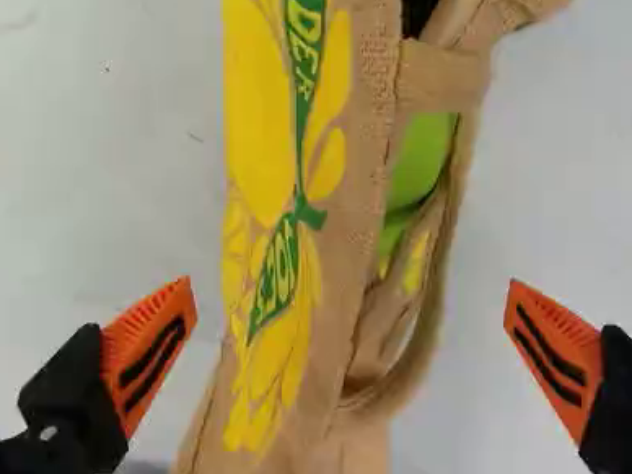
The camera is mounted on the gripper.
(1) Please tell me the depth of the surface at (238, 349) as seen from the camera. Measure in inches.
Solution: 12.8 inches
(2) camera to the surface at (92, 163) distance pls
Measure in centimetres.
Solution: 42.9 centimetres
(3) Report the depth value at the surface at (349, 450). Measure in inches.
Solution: 7.4 inches
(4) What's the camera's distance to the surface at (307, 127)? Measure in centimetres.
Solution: 17.6 centimetres
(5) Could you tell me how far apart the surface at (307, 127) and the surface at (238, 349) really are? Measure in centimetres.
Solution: 21.2 centimetres
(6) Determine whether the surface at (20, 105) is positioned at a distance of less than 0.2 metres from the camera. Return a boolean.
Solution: false
